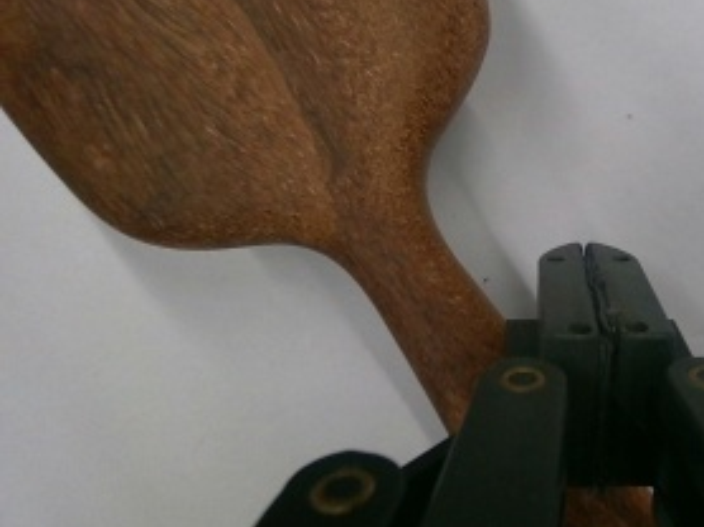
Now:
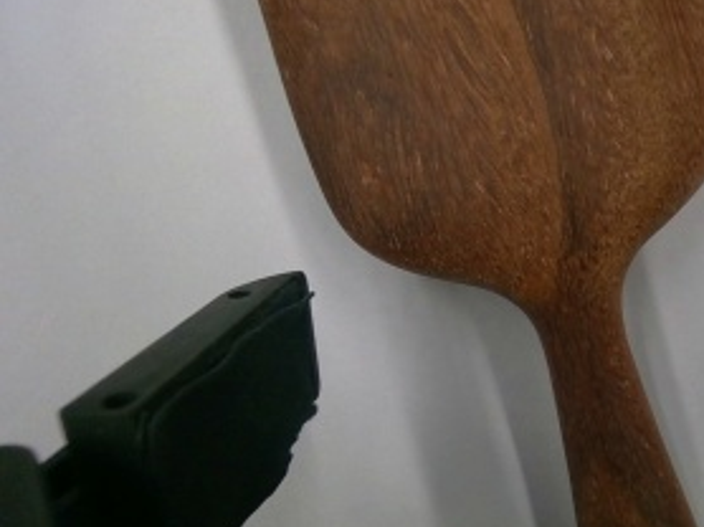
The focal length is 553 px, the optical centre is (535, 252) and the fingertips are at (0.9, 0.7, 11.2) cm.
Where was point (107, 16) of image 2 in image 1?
out of view
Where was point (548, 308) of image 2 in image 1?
[340, 241]
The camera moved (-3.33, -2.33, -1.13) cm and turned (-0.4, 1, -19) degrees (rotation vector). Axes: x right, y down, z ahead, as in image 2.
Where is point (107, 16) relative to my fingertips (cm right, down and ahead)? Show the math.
Same point in image 1: out of view, so can't triangulate
Depth by eye ≈ 13.1 cm
Right of the camera ≈ -10.3 cm
Down from the camera ≈ -5.7 cm
From the fingertips = (right, down, depth) − fingertips = (-10.3, -5.7, 13.1) − (0.9, 0.7, 11.2) = (-11.2, -6.4, 1.9) cm
Between the fingers? no
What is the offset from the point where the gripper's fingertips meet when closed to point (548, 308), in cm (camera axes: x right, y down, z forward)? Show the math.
Same point in image 1: (340, 241)
Lens distortion: small
Without the rotation = (340, 241) rotated by (0.4, -1, 19) degrees = (344, 172)
Disparity in x = 344 − 548 = -204 px
Pixels from centre = 344 − 535 = -191 px
Depth = (focal length × move right − pixels from centre × move ahead) / disparity = (553 × (-3.33) − (-191) × (-1.13)) / (-204) = (-1841.49 − 215.83) / (-204) = -2057.32 / (-204) = 10.1 cm
Right of the camera = (x − centre x) × depth / focal length = (548 − 535) × 10.1 / 553 = 0.2 cm
Down from the camera = (y − centre y) × depth / focal length = (308 − 252) × 10.1 / 553 = 1.0 cm
From the fingertips = (right, down, depth) − fingertips = (0.2, 1.0, 10.1) − (0.9, 0.7, 11.2) = (-0.7, 0.3, -1.1) cm
Between the fingers? yes
